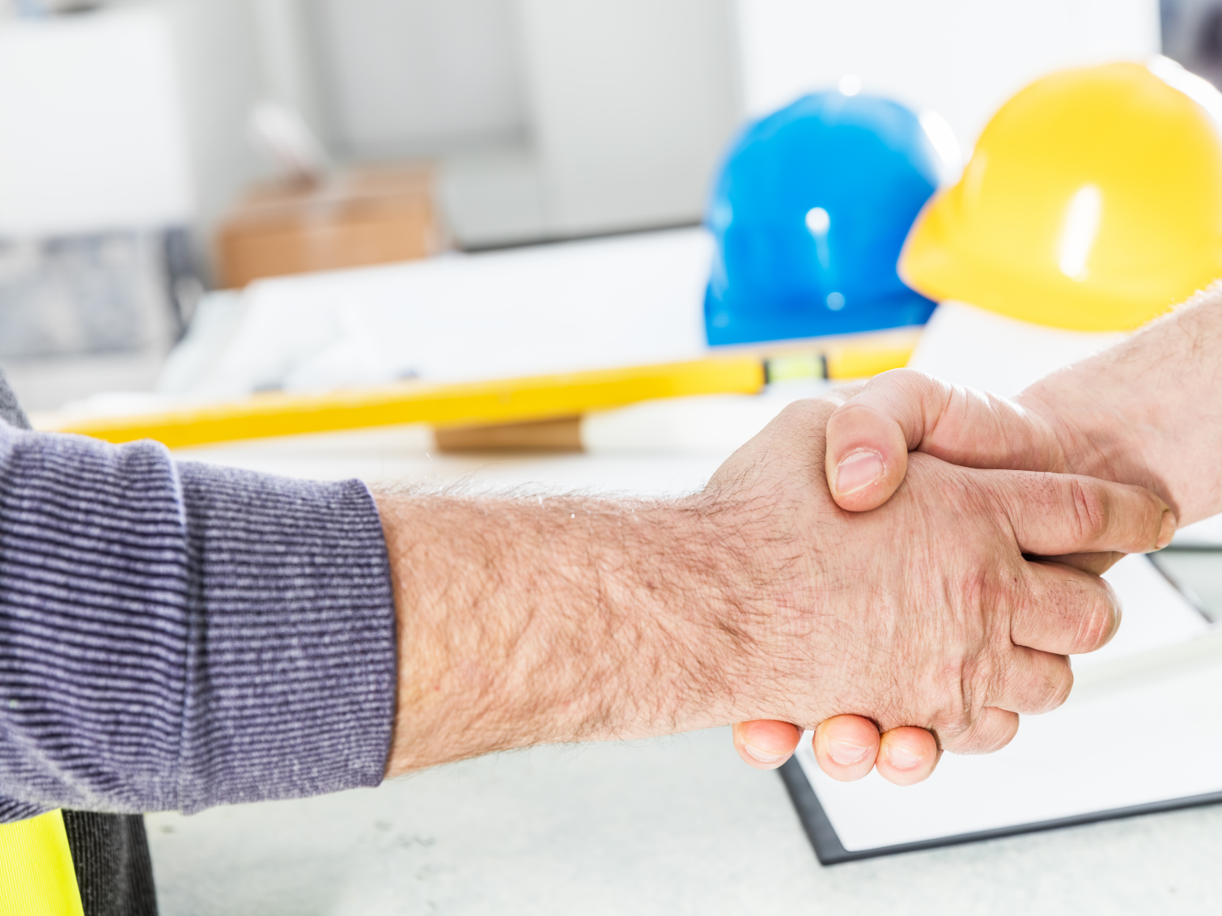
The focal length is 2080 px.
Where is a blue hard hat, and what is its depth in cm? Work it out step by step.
Pixel: (817, 222)
Edges: (753, 340), (886, 101)
Apparent size = sqrt((886 - 753)**2 + (340 - 101)**2) = 274 px
Actual size ~ 20.5 cm
Depth = focal length * actual size / apparent size = 2080 * 20.5 / 274 = 155.6 cm
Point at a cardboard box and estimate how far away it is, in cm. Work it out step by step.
Pixel: (331, 224)
Edges: (216, 247), (435, 204)
Apparent size = sqrt((435 - 216)**2 + (247 - 204)**2) = 223 px
Actual size ~ 31.8 cm
Depth = focal length * actual size / apparent size = 2080 * 31.8 / 223 = 296.6 cm
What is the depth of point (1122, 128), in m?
1.30
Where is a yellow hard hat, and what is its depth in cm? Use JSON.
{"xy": [1088, 201], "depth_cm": 128.6}
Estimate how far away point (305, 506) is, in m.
0.77
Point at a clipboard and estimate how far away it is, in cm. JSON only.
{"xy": [1091, 752], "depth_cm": 92.5}
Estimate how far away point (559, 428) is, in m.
1.24
